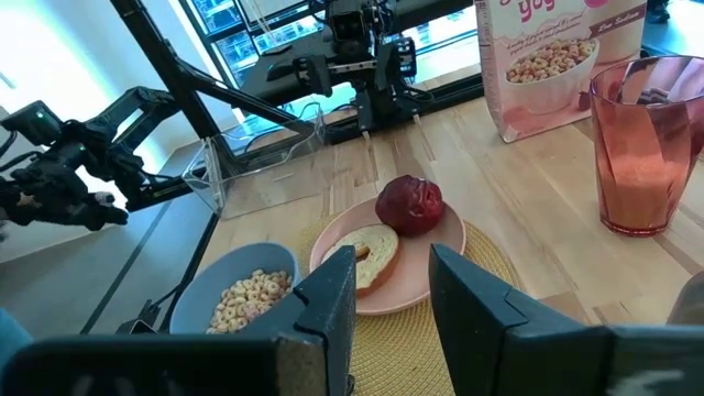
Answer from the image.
Find the distance between the point at (520, 37) and the camera.
477 millimetres

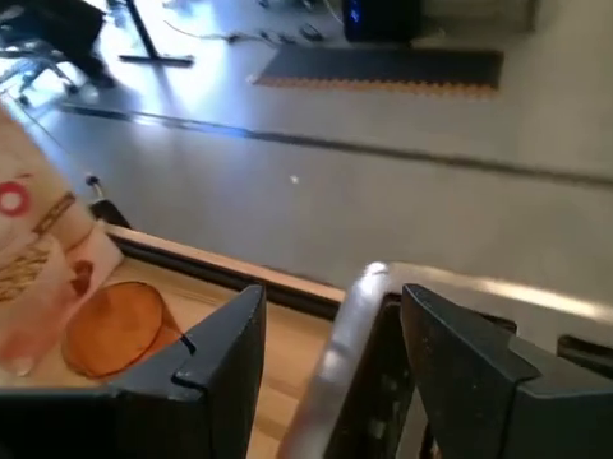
Find the distance between the point at (296, 41) and the camera.
3088 millimetres

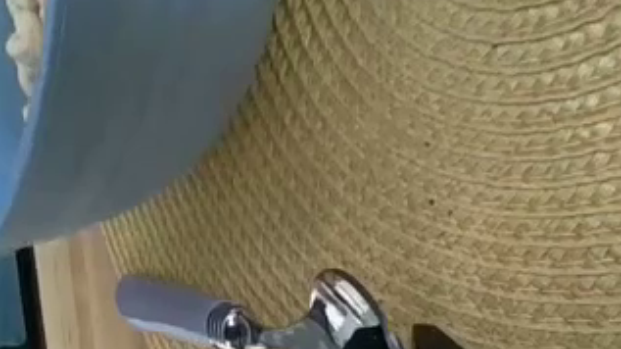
Find the distance between the point at (437, 279) and the camera.
138 millimetres

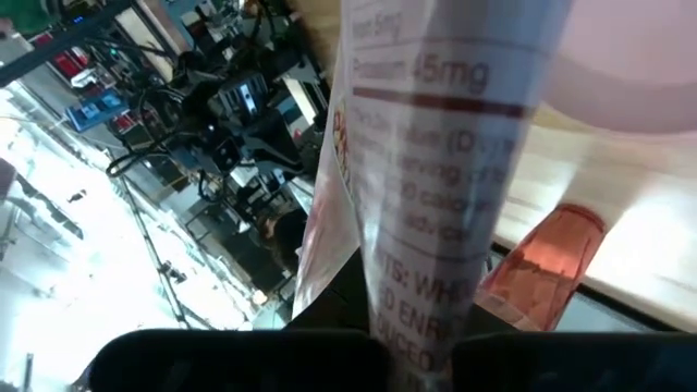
Find the distance between the point at (205, 246) and the camera.
5533 millimetres

